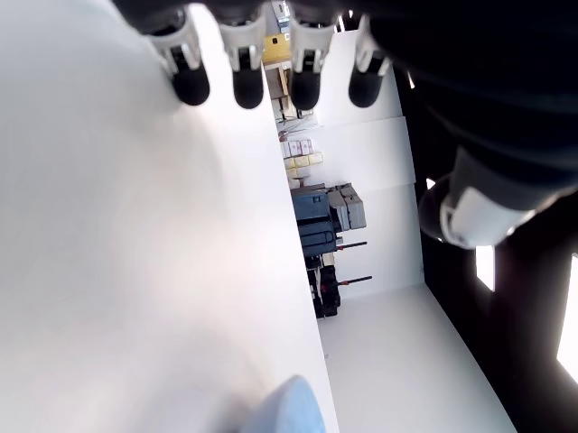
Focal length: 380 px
Prompt: what depth is pixel [470, 419] at
A: 4.59 meters
B: 2.73 meters
Response: B

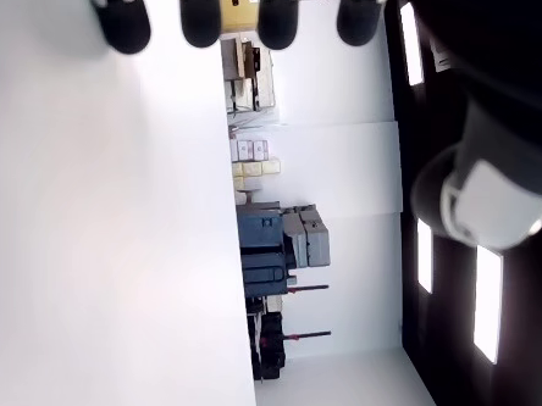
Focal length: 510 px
Prompt: what depth is pixel [339, 282] at
A: 9.12 meters
B: 4.82 meters
Response: B

